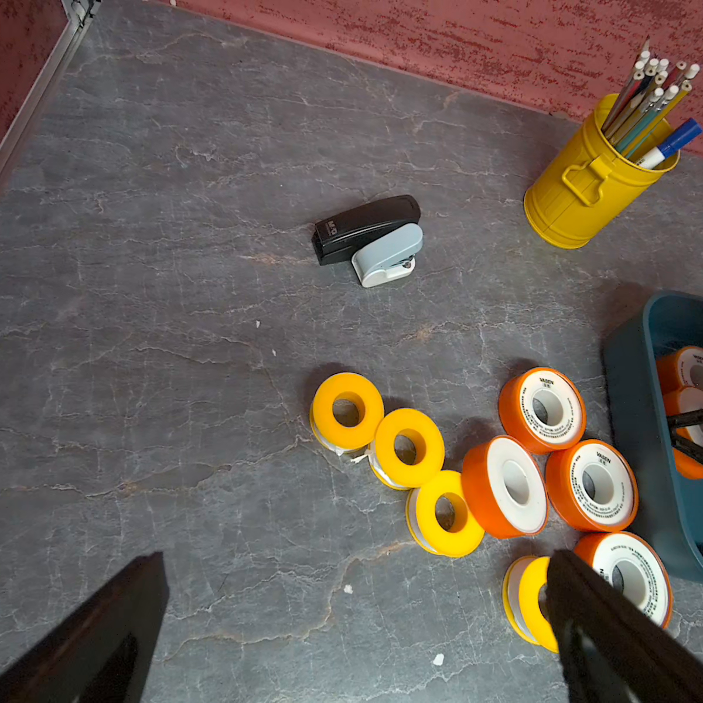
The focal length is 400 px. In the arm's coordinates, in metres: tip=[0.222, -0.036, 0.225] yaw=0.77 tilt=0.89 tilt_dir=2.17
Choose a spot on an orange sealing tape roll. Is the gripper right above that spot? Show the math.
Orange sealing tape roll: at (542, 413)
Spot straight below the gripper: (292, 544)
Gap right in the picture: about 0.232 m
Gap up in the picture: about 0.105 m
Picture right, in the arm's axes = (cos(yaw), sin(yaw)) = (cos(0.77), sin(0.77)) = (0.718, 0.696)
Picture up, in the arm's axes = (-sin(yaw), cos(yaw)) = (-0.696, 0.718)
Move = gap right * picture right + gap up * picture up = 0.232 * (0.718, 0.696) + 0.105 * (-0.696, 0.718) = (0.093, 0.237) m
Target = tip + move = (0.222, -0.036) + (0.093, 0.237) = (0.315, 0.201) m
Length of the move = sqrt(0.093^2 + 0.237^2) = 0.255 m
Lined up (within 0.02 m)? 0.255 >= 0.02, so no
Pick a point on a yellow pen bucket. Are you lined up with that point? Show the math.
Yellow pen bucket: at (589, 184)
Spot straight below the gripper: (292, 544)
Gap right in the picture: about 0.266 m
Gap up in the picture: about 0.300 m
Picture right, in the arm's axes = (cos(yaw), sin(yaw)) = (cos(0.77), sin(0.77)) = (0.718, 0.696)
Picture up, in the arm's axes = (-sin(yaw), cos(yaw)) = (-0.696, 0.718)
Move = gap right * picture right + gap up * picture up = 0.266 * (0.718, 0.696) + 0.300 * (-0.696, 0.718) = (-0.018, 0.401) m
Target = tip + move = (0.222, -0.036) + (-0.018, 0.401) = (0.204, 0.365) m
Length of the move = sqrt((-0.018)^2 + 0.401^2) = 0.401 m
Lined up (within 0.02 m)? 0.401 >= 0.02, so no
